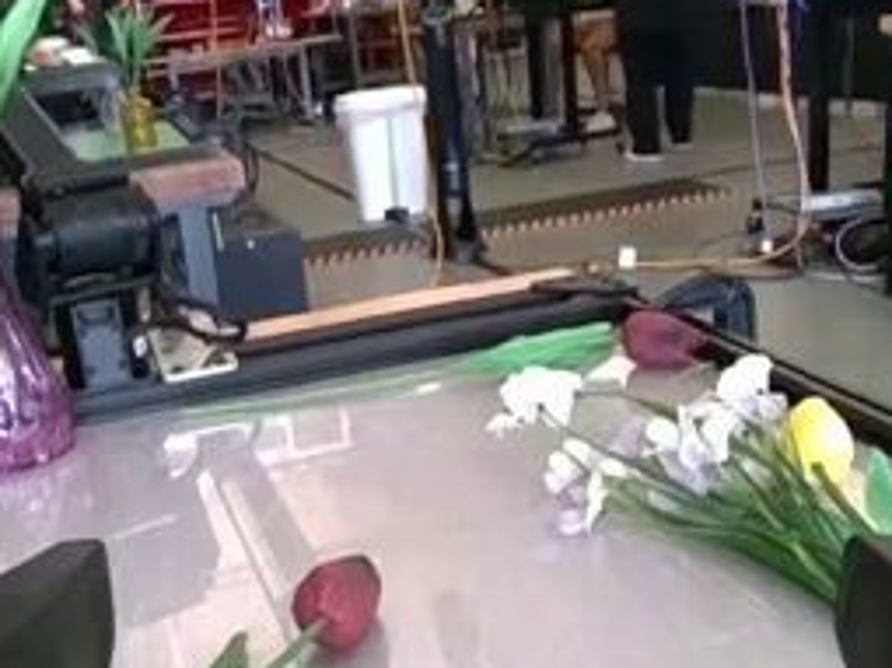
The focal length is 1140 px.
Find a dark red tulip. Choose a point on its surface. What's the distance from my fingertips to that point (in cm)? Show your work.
Where the fingertips would meet: pixel (463, 602), depth ≈ 10.9 cm
Dark red tulip: pixel (330, 606), depth ≈ 44.4 cm
Forward = object depth - fingertip depth = 44.4 - 10.9 = 33.5 cm
Right of the fingertips ≈ -1.9 cm
Down from the fingertips ≈ 5.9 cm
Straight-line distance = √(forward² + right² + down²) = √(33.5² + (-1.9)² + 5.9²) = 34.1 cm
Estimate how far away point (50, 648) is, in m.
0.09
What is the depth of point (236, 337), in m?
0.83
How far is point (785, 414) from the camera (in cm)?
56.0
